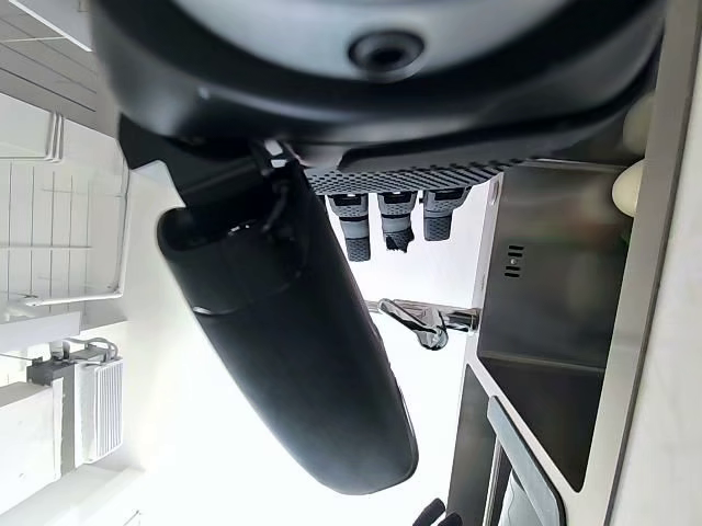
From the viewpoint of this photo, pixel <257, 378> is 6.6 cm away.
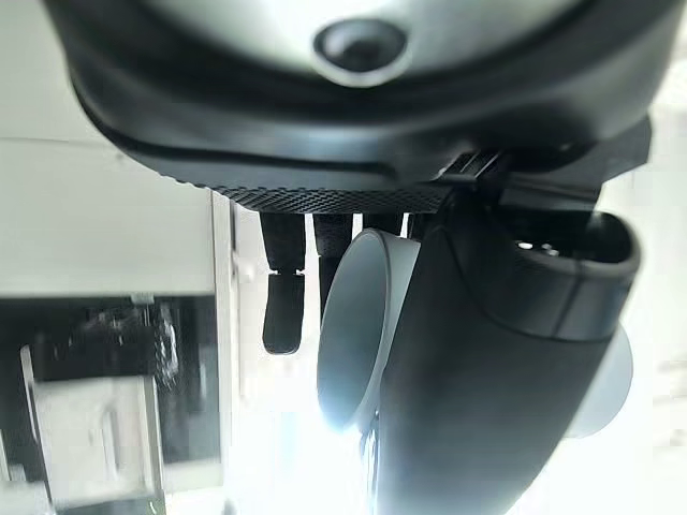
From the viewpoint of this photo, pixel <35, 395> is 77.6 cm away.
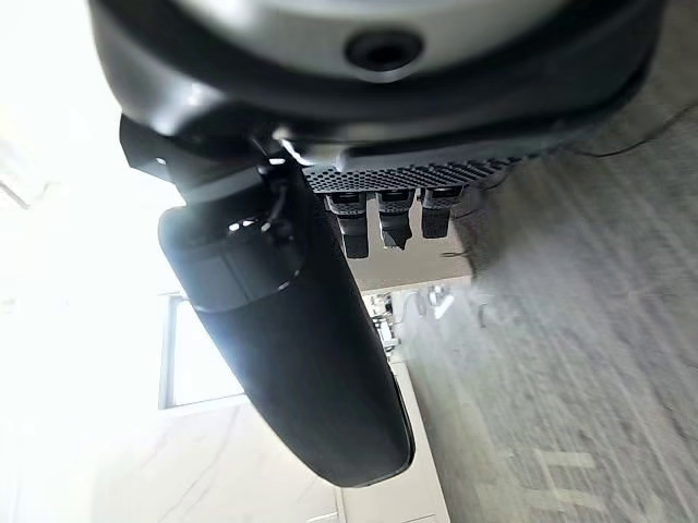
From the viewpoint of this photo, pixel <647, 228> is 76.3 cm away.
